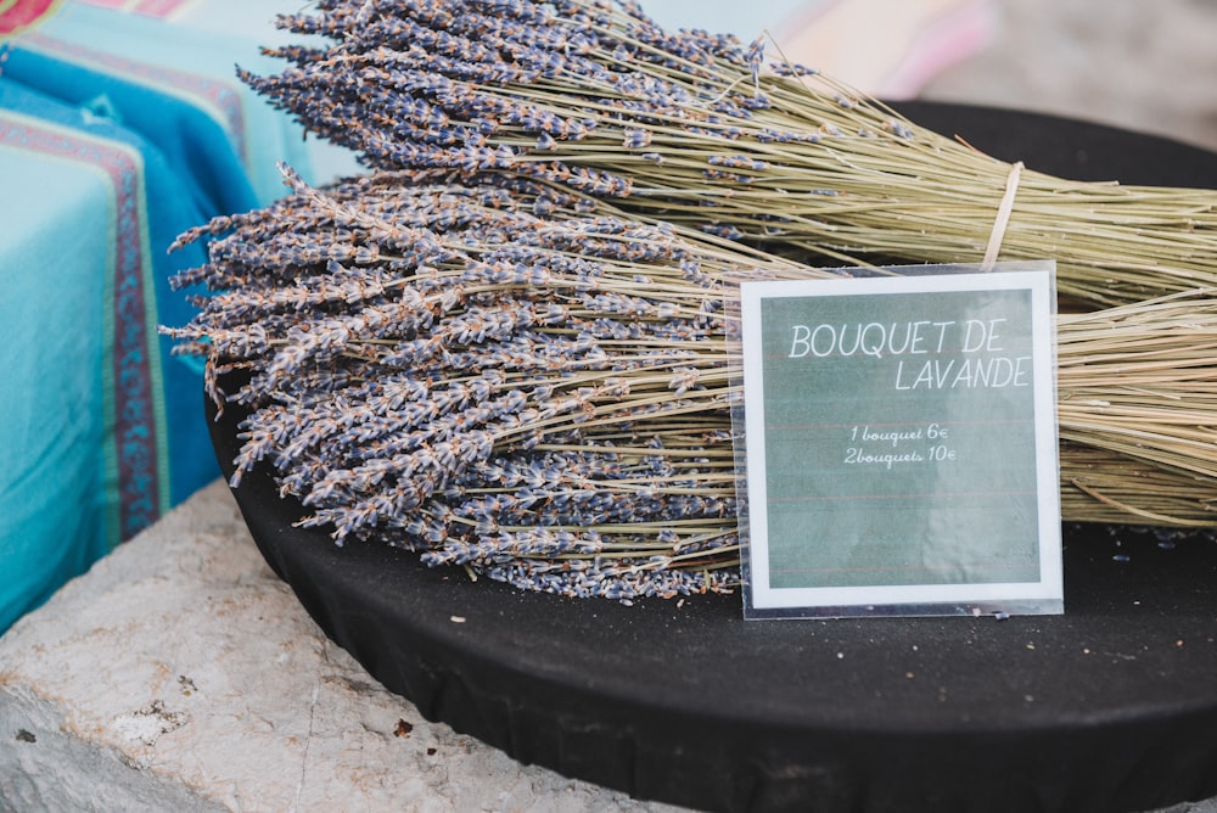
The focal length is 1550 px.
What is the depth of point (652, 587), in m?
0.56
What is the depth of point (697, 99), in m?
0.61
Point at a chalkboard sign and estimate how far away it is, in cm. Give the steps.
Pixel: (901, 443)
Edge pixels: (884, 614), (923, 270)
Size in the image = √((923 - 884)² + (614 - 270)²) = 346 px
True size ≈ 12.3 cm
Depth = focal length × true size / size in the image = 1550 × 12.3 / 346 = 55.1 cm
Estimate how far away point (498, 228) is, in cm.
57.5
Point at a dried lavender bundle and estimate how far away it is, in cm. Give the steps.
Pixel: (483, 379)
Edge pixels: (191, 272), (732, 471)
Size in the image = √((732 - 191)² + (471 - 272)²) = 576 px
True size ≈ 20.8 cm
Depth = focal length × true size / size in the image = 1550 × 20.8 / 576 = 56.0 cm
